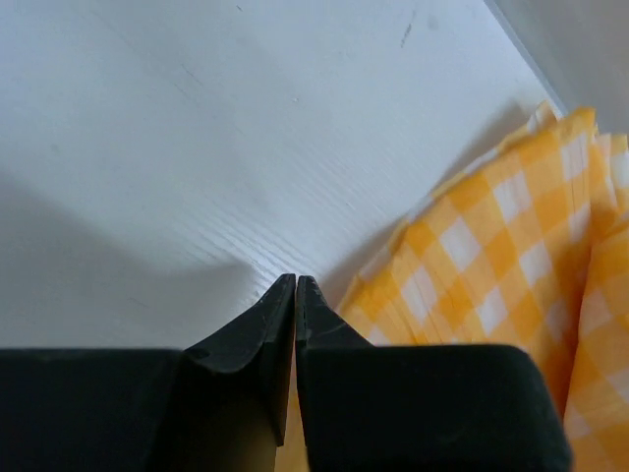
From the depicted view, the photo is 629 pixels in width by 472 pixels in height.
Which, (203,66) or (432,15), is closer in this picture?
(203,66)

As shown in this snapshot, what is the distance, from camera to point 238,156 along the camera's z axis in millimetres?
176

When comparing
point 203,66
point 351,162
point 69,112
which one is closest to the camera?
point 69,112

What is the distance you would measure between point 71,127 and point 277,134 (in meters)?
0.085

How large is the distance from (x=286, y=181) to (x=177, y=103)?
0.192ft

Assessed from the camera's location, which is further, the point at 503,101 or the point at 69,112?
the point at 503,101

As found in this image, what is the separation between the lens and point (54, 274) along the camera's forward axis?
5.67 inches

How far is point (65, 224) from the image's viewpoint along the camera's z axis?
146 millimetres

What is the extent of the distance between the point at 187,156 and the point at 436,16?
0.173 m

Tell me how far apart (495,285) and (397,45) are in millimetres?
147

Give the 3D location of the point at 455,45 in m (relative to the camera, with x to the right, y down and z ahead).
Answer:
(0.086, -0.121, 0.235)

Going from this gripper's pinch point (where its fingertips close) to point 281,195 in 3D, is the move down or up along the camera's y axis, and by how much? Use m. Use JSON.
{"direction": "up", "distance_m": 0.038}

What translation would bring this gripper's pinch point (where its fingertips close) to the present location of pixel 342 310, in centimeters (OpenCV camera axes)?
(1.8, 1.7, 3.5)

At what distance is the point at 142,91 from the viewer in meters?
0.158

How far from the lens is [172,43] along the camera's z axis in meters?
0.163

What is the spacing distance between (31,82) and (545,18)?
30.2 centimetres

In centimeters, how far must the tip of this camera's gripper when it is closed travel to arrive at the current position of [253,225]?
4.4

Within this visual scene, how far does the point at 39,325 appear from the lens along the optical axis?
14.2 cm

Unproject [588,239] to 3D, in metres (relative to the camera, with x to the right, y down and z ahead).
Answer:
(0.177, -0.001, 0.249)

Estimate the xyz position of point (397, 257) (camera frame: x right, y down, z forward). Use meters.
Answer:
(0.041, 0.008, 0.194)

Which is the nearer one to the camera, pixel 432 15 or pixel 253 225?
pixel 253 225

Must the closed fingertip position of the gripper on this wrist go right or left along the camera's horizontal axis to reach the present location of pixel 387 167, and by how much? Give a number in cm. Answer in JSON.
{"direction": "right", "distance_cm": 4.5}

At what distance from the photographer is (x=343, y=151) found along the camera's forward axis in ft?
0.655

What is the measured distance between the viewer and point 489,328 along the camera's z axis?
214 millimetres

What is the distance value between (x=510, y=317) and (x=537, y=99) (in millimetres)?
159

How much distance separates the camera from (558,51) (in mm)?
272

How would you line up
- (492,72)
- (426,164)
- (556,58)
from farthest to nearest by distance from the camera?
(556,58), (492,72), (426,164)
